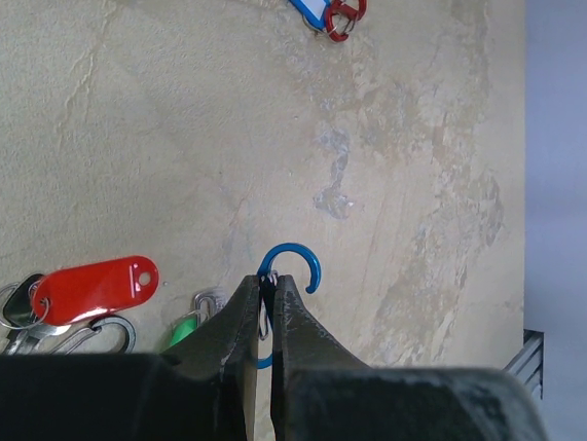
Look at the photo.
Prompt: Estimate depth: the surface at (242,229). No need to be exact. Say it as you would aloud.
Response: Two hundred ten millimetres

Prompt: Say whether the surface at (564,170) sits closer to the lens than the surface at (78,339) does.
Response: No

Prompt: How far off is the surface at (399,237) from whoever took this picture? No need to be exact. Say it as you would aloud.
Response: Three hundred eleven millimetres

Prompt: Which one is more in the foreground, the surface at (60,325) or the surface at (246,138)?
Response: The surface at (60,325)

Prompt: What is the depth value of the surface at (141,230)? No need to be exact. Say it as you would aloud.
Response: One hundred seventy-four millimetres

